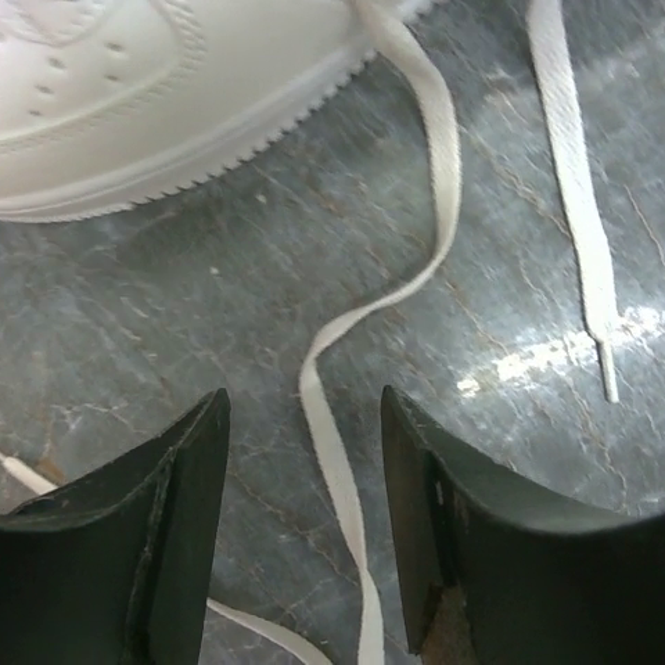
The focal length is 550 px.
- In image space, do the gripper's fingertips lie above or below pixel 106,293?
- The gripper's fingertips appear below pixel 106,293 in the photo.
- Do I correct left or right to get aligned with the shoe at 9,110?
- It's left for the shoe at 9,110.
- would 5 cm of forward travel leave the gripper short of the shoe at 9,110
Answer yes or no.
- no
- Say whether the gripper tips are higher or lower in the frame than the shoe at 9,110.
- The gripper tips are lower in the frame.
